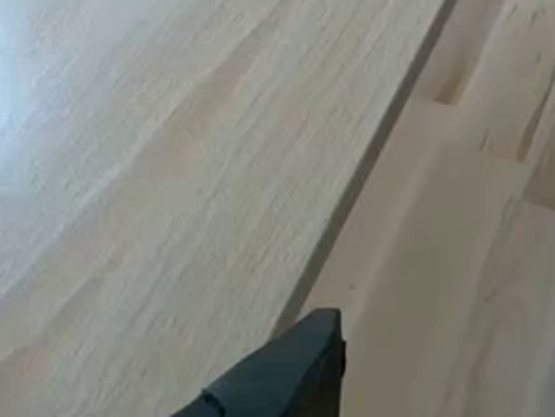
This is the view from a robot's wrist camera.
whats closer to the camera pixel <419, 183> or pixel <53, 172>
pixel <53, 172>
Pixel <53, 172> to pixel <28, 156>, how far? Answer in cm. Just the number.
1.1
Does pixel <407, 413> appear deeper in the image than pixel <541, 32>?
No
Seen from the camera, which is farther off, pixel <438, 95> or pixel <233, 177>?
pixel <438, 95>
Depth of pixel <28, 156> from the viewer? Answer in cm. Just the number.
21.7
